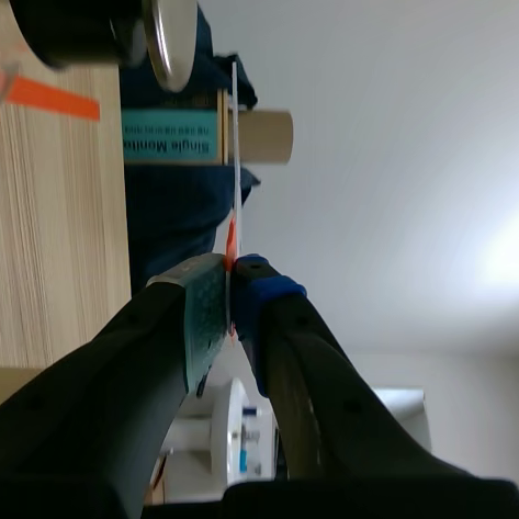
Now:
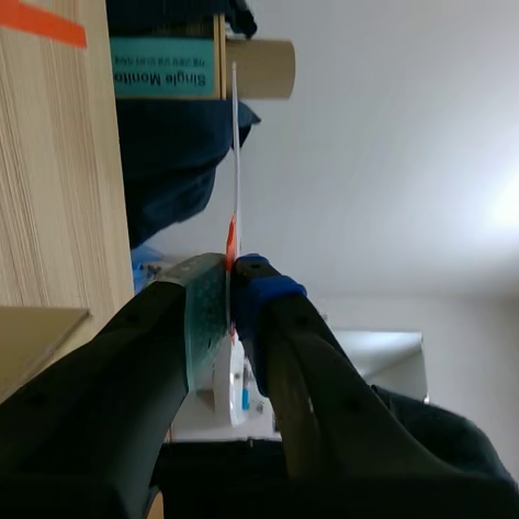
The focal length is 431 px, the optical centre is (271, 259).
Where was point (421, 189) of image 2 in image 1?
[417, 245]
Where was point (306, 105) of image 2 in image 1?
[304, 167]
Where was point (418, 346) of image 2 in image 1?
[420, 404]
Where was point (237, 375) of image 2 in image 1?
[235, 435]
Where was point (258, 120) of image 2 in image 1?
[258, 182]
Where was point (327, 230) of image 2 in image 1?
[326, 286]
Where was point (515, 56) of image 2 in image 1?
[499, 122]
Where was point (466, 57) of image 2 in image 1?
[454, 123]
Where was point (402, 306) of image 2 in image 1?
[402, 362]
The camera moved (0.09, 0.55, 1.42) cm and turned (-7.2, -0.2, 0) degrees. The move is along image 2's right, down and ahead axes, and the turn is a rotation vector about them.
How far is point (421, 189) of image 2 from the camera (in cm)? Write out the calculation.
Same point in image 1: (417, 245)
Lens distortion: small
With the camera's turn undone = (417, 245) rotated by (7.2, 0.2, 0) degrees = (420, 190)
Disparity in x = 420 - 421 = -1 px, too small to triangulate
Depth by eye ≈ 154.9 cm
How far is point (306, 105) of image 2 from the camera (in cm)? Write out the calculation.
Same point in image 1: (304, 167)
Lens distortion: small
With the camera's turn undone = (304, 167) rotated by (7.2, 0.2, 0) degrees = (307, 108)
Disparity in y = 108 - 105 = 3 px, too small to triangulate
Depth by eye ≈ 120.2 cm
